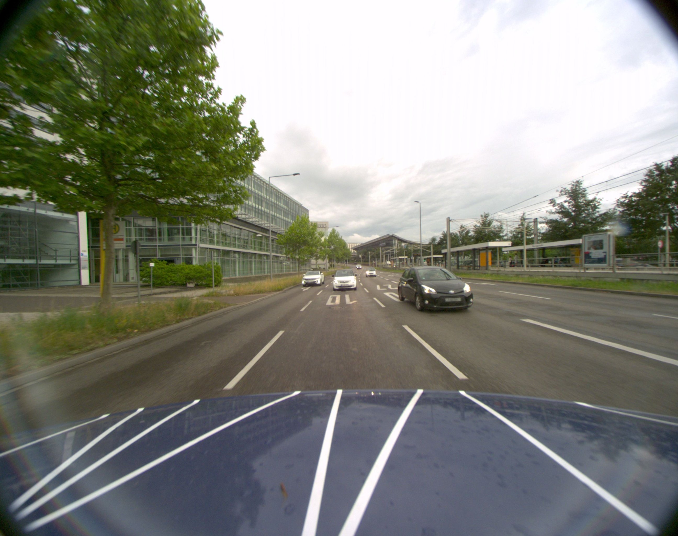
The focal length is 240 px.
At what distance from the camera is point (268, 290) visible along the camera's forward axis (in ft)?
60.3

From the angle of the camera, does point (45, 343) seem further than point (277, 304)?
No

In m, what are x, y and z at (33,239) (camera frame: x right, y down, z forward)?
(-28.47, -2.93, 22.10)

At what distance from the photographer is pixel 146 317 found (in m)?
7.61

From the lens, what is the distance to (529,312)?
7.53m

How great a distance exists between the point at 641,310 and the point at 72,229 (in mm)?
40215

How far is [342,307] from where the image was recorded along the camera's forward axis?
33.1 feet

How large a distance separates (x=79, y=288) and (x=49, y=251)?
26.1 feet

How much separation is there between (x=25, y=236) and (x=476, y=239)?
77.5m

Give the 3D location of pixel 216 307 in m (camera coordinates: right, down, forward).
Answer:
(-5.39, 1.60, 10.35)

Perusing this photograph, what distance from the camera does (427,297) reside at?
25.2ft

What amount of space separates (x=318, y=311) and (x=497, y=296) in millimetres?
8426

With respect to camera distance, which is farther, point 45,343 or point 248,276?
point 248,276

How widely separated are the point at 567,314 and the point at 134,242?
15.7 m

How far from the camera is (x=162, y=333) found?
6.49 metres

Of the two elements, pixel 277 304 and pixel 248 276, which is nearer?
pixel 277 304

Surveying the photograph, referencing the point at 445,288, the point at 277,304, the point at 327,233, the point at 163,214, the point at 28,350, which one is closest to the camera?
the point at 28,350

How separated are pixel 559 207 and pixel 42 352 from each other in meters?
56.9

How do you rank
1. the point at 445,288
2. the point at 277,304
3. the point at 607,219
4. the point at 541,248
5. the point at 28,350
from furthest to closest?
1. the point at 607,219
2. the point at 541,248
3. the point at 277,304
4. the point at 445,288
5. the point at 28,350

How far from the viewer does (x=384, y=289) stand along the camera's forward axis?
1746 centimetres

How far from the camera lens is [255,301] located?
13.5 metres

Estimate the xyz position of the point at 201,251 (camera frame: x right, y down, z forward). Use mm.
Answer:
(-17161, -2394, 29374)

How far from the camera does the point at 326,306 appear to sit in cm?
1073
